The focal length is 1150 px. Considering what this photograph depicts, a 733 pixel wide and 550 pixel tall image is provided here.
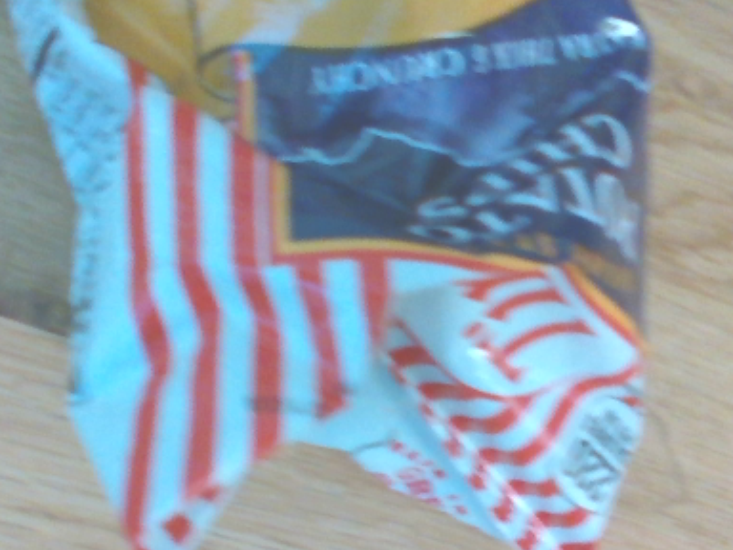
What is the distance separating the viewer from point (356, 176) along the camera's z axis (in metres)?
0.178

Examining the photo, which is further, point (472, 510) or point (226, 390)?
point (472, 510)

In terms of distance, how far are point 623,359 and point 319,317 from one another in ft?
0.192

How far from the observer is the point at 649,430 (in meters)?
0.238

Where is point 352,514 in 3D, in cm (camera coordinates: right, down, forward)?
(-0.3, 4.4, 21.3)

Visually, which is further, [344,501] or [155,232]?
[344,501]

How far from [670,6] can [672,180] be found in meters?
0.039

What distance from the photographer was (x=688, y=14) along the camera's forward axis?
261 mm

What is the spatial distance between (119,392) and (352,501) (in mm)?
76

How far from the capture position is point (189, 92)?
0.183m

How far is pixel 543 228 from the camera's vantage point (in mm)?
174

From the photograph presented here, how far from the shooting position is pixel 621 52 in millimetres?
191

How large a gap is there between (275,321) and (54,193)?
0.075m

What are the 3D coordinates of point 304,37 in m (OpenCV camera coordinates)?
(-0.010, -0.036, 0.180)

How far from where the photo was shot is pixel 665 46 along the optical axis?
0.846 feet

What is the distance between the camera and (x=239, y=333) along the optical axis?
148mm

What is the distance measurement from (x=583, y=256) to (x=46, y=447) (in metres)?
0.095

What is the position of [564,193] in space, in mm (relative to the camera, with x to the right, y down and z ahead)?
(30, -12, 178)

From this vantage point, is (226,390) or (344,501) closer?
(226,390)

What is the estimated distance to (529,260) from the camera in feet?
0.564

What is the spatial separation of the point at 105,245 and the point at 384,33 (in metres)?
0.055
